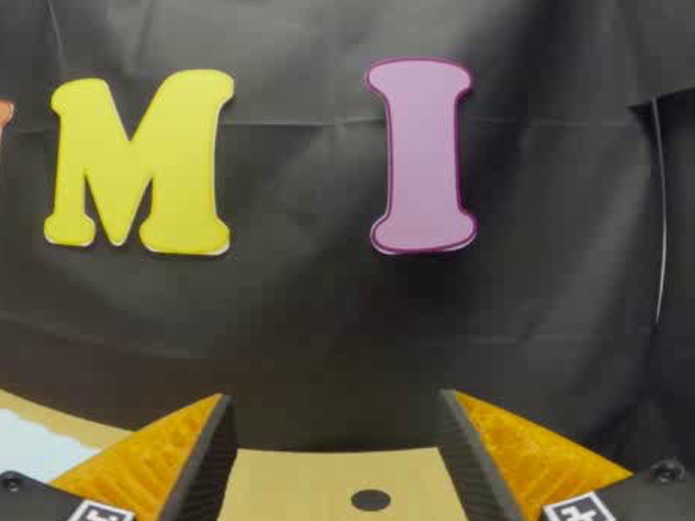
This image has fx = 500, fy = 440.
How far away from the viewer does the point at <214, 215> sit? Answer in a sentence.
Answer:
From the look of it, the point at <214, 215> is 81.0 cm from the camera.
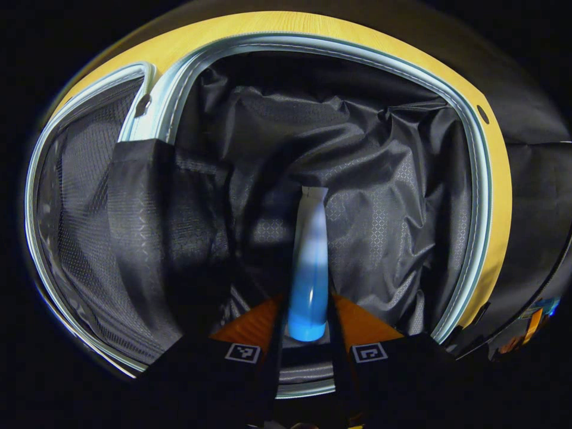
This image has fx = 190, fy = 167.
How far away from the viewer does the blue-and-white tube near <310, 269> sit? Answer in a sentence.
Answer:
From the look of it, the blue-and-white tube near <310, 269> is 11.4 cm from the camera.
